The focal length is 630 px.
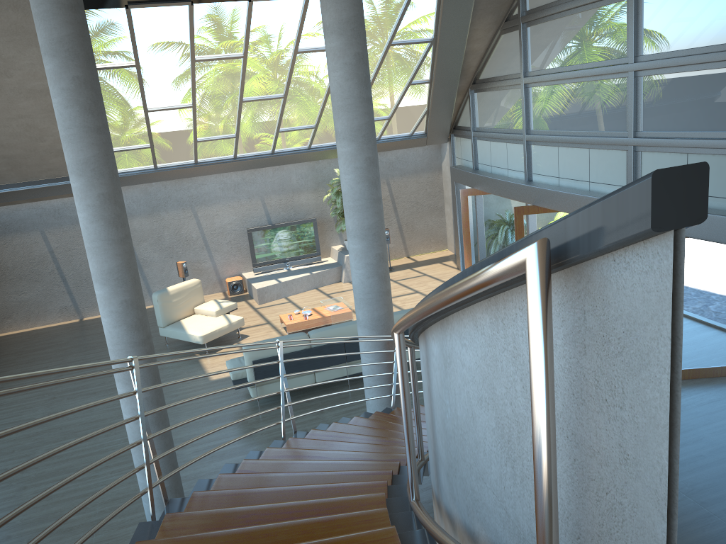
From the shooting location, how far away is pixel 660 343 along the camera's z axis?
967 millimetres

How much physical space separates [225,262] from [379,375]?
8816 millimetres

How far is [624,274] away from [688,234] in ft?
21.9

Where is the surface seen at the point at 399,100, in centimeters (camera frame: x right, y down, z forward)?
(69, -324, 1187)

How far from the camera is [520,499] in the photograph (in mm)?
1528

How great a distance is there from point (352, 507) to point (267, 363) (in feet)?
6.35

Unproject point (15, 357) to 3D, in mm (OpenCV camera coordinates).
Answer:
(-6317, 1555, 11444)

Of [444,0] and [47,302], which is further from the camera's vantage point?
[47,302]

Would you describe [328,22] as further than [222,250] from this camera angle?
No

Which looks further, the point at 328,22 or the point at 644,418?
the point at 328,22

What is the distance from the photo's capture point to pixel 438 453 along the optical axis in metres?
2.35

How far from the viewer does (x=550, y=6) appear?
351 inches

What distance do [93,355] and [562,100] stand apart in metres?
8.83

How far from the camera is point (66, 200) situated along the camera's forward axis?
12.8 m

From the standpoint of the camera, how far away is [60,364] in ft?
35.6

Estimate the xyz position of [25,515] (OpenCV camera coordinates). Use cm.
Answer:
(-353, 255, 659)

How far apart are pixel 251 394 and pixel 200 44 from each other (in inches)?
193

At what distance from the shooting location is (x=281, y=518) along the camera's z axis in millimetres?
2632

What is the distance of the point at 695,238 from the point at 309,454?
508 centimetres

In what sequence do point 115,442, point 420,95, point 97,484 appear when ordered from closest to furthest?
1. point 97,484
2. point 115,442
3. point 420,95

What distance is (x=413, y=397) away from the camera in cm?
355

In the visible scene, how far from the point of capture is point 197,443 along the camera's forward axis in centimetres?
769

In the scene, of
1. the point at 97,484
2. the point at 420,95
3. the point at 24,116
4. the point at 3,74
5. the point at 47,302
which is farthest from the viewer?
the point at 47,302
